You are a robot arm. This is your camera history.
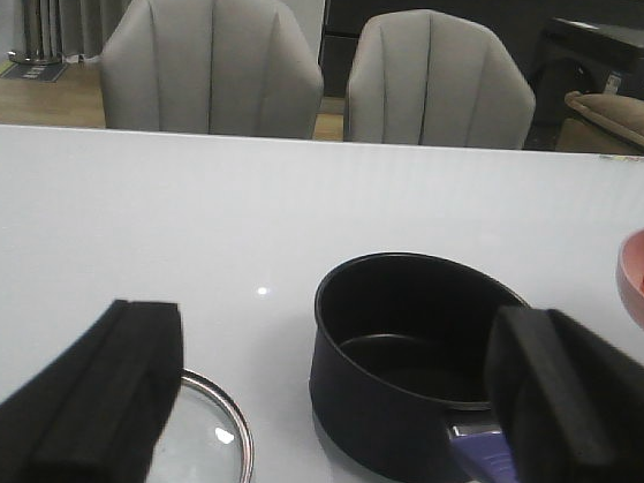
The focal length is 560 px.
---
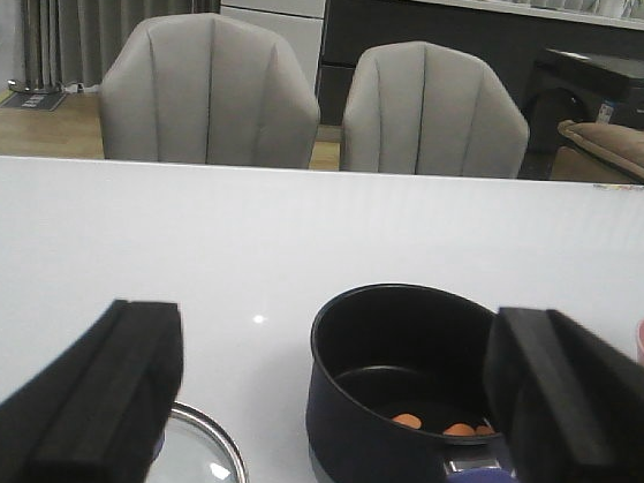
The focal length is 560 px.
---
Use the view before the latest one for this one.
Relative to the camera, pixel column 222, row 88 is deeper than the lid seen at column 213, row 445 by 93.8 centimetres.
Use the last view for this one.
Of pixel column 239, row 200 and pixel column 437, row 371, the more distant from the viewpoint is pixel column 239, row 200.
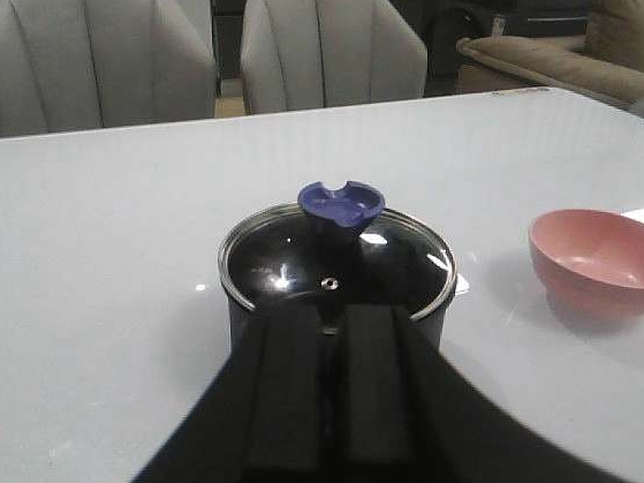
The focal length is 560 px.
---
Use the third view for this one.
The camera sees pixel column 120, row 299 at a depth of 50.6 centimetres.
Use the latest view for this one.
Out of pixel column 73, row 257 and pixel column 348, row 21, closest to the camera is pixel column 73, row 257.
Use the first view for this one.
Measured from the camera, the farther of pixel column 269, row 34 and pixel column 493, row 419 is pixel column 269, row 34.
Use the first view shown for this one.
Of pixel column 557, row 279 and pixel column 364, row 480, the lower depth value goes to pixel column 364, row 480.
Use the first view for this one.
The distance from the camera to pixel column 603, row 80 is 198.6 centimetres.
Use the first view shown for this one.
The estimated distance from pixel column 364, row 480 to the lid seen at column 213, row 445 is 10.5 centimetres.
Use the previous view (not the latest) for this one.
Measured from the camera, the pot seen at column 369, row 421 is 34.9 centimetres away.
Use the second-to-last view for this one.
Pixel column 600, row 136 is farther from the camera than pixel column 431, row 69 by 35.2 centimetres.
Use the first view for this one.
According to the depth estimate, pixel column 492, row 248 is 69.2 centimetres from the camera.
